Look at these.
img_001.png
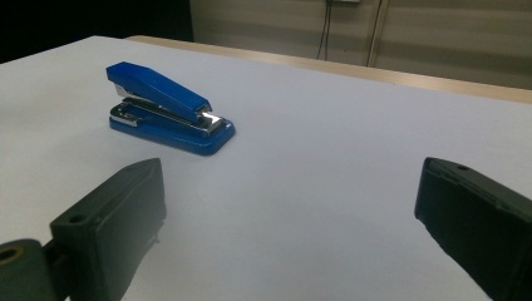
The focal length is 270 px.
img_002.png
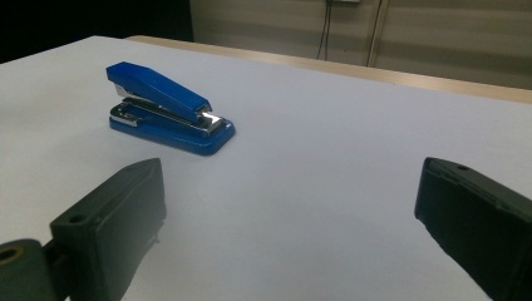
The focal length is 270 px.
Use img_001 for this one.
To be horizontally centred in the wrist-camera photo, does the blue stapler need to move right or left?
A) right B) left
A) right
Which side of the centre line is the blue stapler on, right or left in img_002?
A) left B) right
A) left
